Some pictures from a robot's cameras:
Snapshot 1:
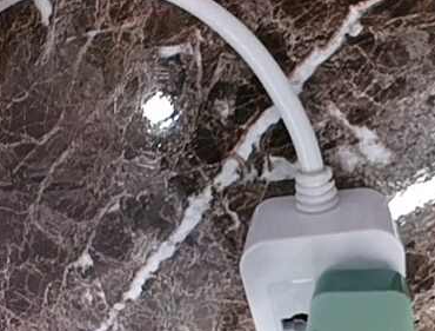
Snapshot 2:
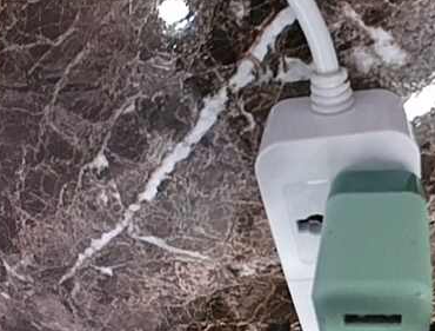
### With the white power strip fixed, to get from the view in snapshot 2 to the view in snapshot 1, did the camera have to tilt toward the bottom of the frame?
No.

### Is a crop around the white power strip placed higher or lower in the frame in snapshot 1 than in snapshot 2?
Lower.

